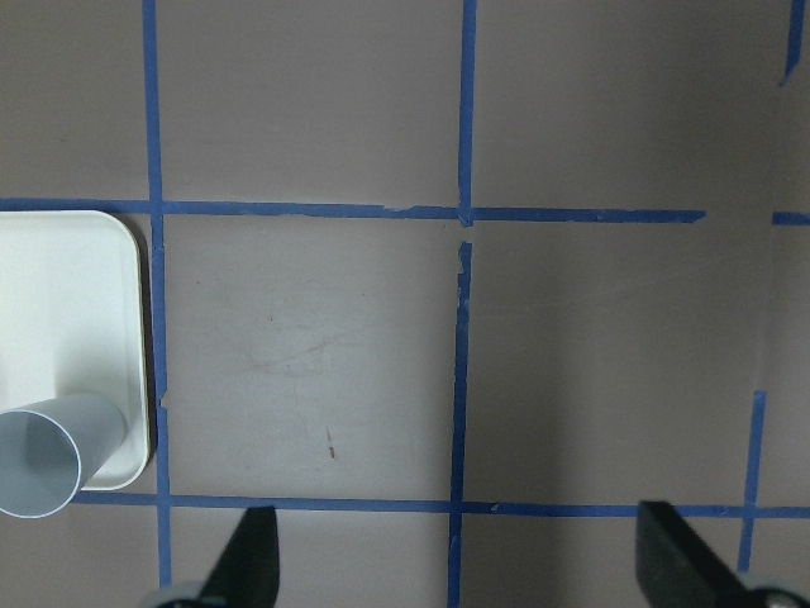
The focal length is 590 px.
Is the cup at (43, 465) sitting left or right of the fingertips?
left
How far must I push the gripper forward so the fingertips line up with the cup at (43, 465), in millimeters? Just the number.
277
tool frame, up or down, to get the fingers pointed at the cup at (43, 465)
down
